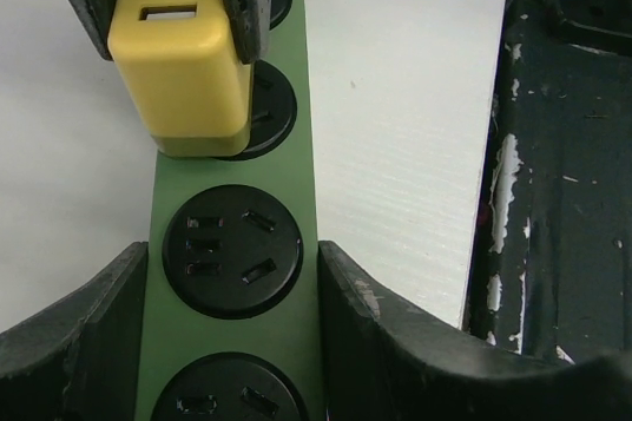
Operator: Does the socket at x=231, y=245 stretch wider than 23 millimetres?
Robot: yes
Operator: Work out how far the yellow plug is from the camera's viewpoint. (in millimetres) Leave out the unit.
Robot: 107
Operator: If you measured straight from the green power strip at x=186, y=335 to the socket at x=231, y=245 with a ruler, what would you get in millimetres? Leave out the unit.
Robot: 25
